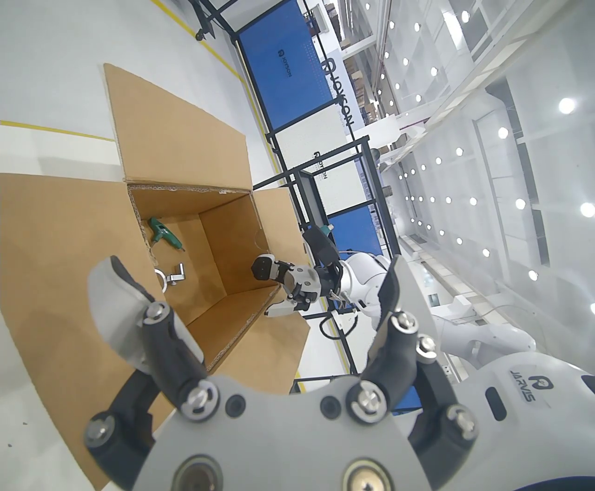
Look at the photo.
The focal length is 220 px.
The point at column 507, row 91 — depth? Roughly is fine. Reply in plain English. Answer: The camera sees the point at column 507, row 91 at a depth of 118 inches.
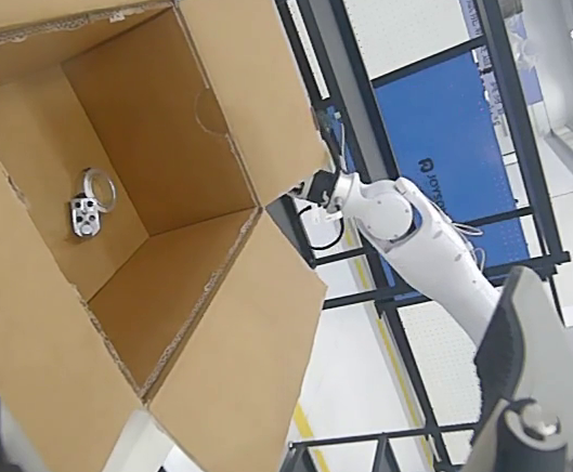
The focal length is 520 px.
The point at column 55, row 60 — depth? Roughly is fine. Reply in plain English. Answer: The camera sees the point at column 55, row 60 at a depth of 19 inches.
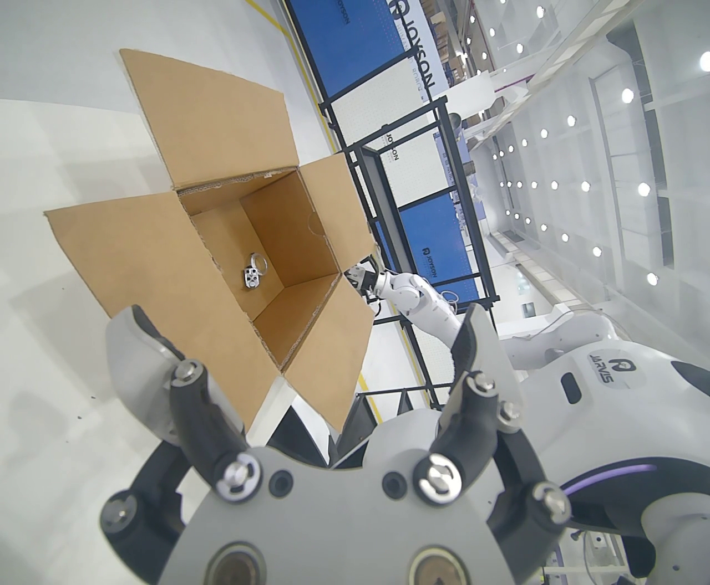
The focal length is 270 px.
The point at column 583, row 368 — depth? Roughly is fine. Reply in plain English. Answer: The camera sees the point at column 583, row 368 at a depth of 16 inches.
